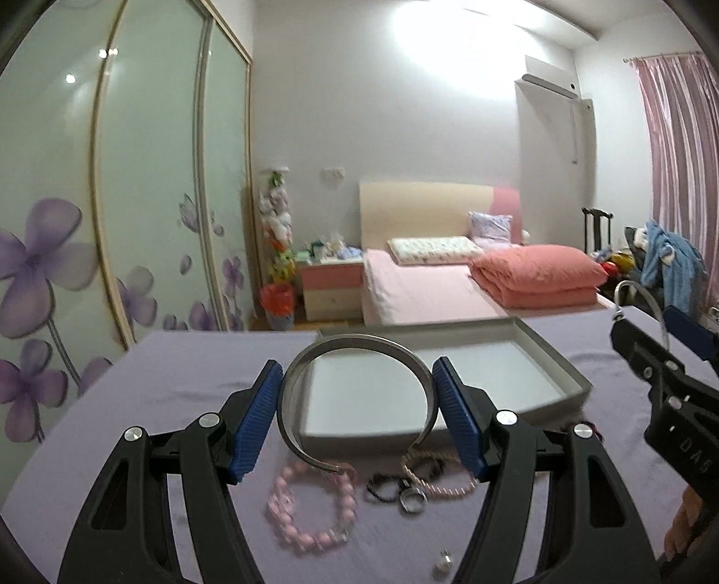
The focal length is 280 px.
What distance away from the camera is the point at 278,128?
195.5 centimetres

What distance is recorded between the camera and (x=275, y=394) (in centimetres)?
10.7

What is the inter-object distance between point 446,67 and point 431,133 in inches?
28.30

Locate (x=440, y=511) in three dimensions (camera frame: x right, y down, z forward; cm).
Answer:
(6.6, 17.8, 16.9)

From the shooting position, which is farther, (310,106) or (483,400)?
(310,106)

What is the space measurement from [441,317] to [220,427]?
1187 millimetres

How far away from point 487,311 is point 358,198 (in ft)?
4.70

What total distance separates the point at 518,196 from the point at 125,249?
109.64 inches

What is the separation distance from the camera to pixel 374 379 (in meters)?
0.35

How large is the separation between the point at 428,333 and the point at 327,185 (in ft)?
6.54

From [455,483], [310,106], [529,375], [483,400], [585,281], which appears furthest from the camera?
[310,106]

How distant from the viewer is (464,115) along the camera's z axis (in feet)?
6.50

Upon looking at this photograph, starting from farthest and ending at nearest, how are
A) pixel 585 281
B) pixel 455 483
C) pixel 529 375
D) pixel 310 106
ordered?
pixel 310 106
pixel 585 281
pixel 529 375
pixel 455 483

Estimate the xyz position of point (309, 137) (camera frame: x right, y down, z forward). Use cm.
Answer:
(-40.6, -124.3, 200.6)

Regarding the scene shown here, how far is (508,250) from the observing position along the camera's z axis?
139.4 cm

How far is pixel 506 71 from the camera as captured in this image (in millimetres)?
1800

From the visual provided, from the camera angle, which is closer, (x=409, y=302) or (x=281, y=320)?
(x=409, y=302)

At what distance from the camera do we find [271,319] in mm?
2002

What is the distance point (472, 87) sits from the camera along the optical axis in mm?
1881

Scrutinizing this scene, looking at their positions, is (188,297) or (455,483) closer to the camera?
(455,483)

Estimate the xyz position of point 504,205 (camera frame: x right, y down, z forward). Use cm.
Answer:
(128.9, -76.3, 218.0)

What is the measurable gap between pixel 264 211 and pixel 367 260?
0.86m

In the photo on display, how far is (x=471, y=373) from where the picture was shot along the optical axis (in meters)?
0.34
